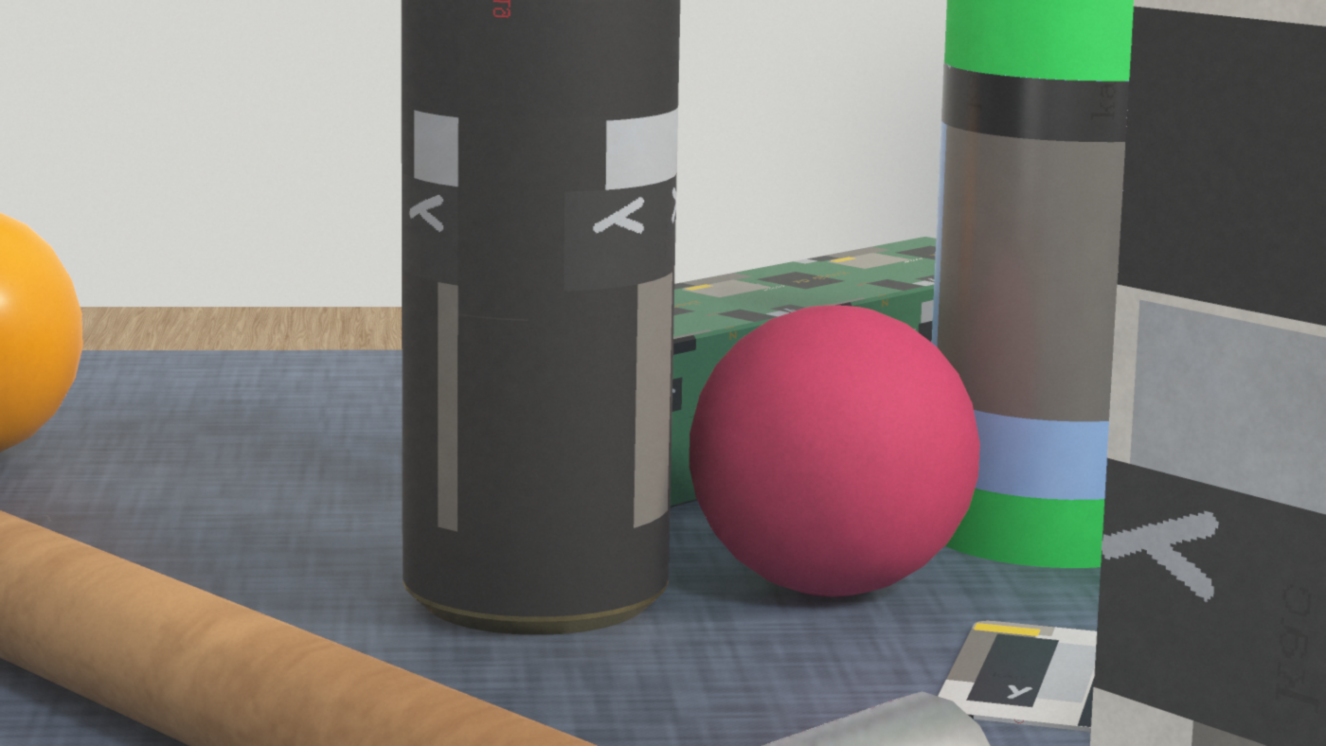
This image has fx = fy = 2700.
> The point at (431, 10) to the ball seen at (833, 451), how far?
11.3 cm
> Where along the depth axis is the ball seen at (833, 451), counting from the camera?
51.6 cm
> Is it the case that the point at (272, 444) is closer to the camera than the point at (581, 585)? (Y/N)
N
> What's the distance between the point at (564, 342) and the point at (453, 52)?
5.7 cm
